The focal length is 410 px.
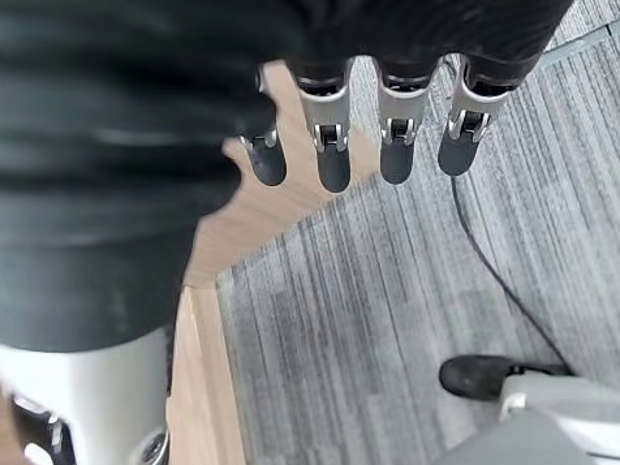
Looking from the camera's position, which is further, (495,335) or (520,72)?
(495,335)

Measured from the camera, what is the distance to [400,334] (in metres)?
0.648

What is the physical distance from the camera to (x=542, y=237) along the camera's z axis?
59.6 centimetres

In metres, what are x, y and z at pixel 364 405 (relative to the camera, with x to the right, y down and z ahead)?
(0.089, 0.286, 0.648)

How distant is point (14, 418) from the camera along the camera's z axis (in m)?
0.066

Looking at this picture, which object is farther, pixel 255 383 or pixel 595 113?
pixel 255 383

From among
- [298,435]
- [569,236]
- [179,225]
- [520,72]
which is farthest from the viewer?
[298,435]

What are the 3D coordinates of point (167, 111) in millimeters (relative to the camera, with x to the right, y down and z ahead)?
(-17, -14, 50)

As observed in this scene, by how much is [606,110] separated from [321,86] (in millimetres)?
658

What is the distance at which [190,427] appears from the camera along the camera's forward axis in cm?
70.7

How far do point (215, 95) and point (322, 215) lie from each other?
2.309 ft

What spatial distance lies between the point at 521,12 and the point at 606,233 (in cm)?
62.5

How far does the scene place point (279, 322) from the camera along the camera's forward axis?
2.468ft

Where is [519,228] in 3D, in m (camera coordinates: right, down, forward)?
(0.314, -0.005, 0.612)

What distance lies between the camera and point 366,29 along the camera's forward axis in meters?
0.070

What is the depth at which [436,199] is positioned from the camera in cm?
67.2

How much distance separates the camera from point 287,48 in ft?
0.208

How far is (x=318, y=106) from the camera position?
133 millimetres

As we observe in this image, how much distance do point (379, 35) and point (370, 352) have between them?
0.642m

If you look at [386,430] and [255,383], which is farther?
[255,383]

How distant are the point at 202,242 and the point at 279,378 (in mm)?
284

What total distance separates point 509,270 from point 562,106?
0.851 ft

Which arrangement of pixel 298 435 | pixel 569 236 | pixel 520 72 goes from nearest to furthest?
pixel 520 72, pixel 569 236, pixel 298 435
